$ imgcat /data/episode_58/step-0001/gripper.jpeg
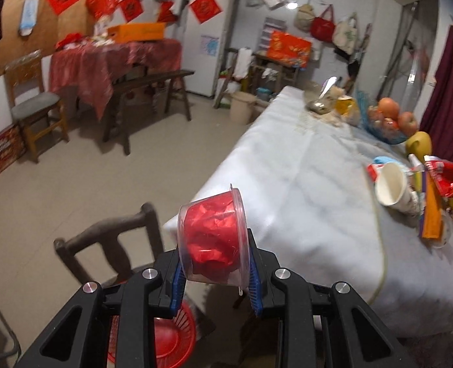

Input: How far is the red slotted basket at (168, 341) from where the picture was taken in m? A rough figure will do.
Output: Its depth is about 0.37 metres.
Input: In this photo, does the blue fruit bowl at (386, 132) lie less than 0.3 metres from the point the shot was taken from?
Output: no
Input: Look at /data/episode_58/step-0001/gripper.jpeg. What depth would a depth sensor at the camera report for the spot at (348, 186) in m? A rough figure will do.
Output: Its depth is about 0.26 metres.
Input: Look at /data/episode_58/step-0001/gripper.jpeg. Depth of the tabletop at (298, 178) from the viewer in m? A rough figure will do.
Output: Roughly 0.24 metres.
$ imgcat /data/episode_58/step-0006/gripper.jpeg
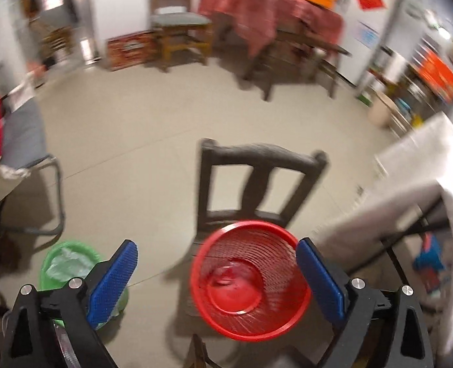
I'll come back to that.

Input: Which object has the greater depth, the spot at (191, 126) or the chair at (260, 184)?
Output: I think the spot at (191, 126).
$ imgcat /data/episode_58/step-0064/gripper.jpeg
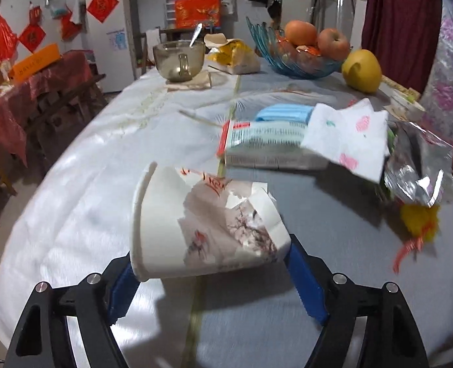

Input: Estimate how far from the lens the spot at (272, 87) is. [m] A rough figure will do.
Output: It's about 0.36 metres away.
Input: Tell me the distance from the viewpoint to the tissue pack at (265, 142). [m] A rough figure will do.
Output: Roughly 0.18 metres.
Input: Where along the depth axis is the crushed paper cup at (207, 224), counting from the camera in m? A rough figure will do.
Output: 0.09 metres, roughly.
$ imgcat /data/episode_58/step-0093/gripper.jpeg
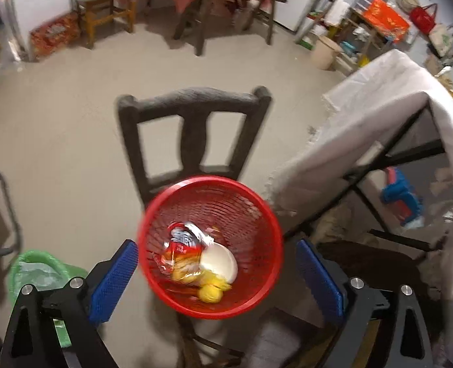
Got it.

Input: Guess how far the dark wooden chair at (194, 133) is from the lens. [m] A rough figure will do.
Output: Roughly 0.34 metres from the viewpoint.
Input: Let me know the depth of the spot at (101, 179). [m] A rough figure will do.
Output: Approximately 0.67 metres.
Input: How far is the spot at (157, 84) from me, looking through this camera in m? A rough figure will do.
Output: The camera is 0.94 metres from the spot at (157, 84).
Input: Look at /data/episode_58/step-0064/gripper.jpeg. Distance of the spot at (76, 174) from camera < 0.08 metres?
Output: no
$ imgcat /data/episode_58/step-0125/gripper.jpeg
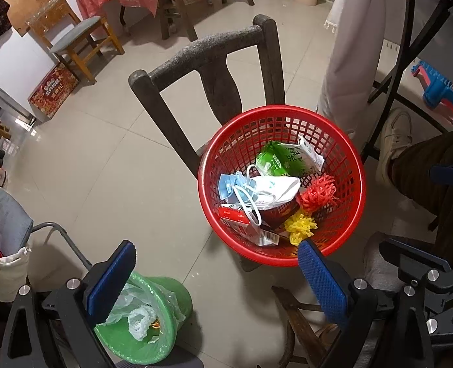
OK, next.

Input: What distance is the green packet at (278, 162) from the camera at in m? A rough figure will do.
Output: 0.33 metres, roughly.
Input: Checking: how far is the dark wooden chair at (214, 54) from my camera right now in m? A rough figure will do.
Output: About 0.26 metres from the camera.
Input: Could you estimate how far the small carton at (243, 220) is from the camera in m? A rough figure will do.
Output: Around 0.22 metres.
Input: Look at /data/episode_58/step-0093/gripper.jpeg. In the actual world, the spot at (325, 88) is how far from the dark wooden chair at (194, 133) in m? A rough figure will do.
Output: Around 1.56 metres, point to point.
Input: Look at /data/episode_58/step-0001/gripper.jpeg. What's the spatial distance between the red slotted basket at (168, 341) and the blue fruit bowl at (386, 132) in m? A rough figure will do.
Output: They're about 0.89 metres apart.
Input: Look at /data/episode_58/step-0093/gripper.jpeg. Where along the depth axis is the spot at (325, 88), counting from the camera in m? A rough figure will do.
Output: 1.41 metres from the camera.
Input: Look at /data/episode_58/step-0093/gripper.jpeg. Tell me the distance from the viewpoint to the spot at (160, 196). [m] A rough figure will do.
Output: It's 0.28 metres away.
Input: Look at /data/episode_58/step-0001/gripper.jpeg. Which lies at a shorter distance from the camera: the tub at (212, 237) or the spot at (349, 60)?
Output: It's the tub at (212, 237).
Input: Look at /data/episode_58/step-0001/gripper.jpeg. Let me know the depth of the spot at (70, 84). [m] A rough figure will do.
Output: The spot at (70, 84) sits about 1.01 metres away.
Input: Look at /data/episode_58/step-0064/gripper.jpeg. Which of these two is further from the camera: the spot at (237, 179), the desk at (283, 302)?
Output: The spot at (237, 179), I'd say.
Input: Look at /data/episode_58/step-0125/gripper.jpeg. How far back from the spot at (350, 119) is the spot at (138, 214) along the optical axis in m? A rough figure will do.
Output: Around 0.37 metres deeper.
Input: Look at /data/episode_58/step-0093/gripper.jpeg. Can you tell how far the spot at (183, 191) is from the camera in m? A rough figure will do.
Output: About 0.31 metres.
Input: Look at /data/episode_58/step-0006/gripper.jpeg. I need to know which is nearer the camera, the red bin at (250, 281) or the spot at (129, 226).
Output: The red bin at (250, 281), by the look of it.
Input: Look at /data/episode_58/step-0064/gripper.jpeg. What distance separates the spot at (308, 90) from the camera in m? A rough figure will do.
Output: That's 0.37 metres.
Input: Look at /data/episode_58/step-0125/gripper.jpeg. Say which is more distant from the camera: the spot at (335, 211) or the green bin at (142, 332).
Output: It's the green bin at (142, 332).
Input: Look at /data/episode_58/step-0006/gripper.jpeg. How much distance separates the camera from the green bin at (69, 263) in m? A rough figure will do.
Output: I'd say 0.40 metres.
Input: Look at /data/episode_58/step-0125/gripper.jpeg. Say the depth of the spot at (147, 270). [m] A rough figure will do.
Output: Roughly 0.64 metres from the viewpoint.
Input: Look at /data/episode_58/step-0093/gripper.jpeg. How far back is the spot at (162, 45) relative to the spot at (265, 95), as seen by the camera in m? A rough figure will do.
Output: Around 0.80 metres deeper.
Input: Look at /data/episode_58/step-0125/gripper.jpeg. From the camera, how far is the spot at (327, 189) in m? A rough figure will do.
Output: The camera is 0.26 metres from the spot at (327, 189).
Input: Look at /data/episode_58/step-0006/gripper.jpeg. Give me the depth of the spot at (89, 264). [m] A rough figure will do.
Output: The camera is 0.42 metres from the spot at (89, 264).
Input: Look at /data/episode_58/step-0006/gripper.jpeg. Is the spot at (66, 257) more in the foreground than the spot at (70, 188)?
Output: yes
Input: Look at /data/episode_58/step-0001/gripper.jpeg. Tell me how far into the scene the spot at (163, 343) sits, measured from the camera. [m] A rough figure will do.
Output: The camera is 0.37 metres from the spot at (163, 343).
